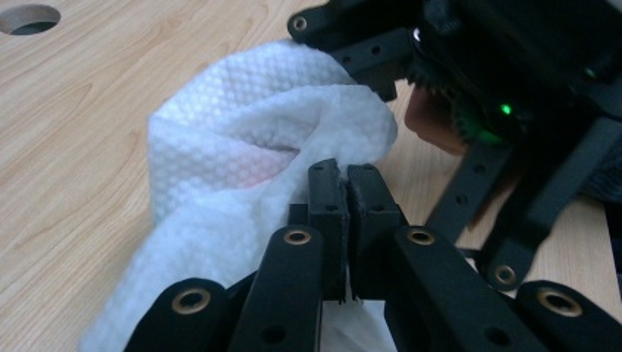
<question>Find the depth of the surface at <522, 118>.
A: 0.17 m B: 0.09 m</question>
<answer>B: 0.09 m</answer>
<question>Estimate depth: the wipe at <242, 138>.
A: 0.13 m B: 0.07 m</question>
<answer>A: 0.13 m</answer>
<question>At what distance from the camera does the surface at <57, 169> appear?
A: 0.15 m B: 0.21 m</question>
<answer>B: 0.21 m</answer>
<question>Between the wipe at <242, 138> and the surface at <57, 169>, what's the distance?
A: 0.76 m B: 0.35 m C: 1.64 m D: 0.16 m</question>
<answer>D: 0.16 m</answer>
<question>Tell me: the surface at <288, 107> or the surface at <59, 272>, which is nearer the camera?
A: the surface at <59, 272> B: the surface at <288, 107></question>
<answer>B: the surface at <288, 107></answer>
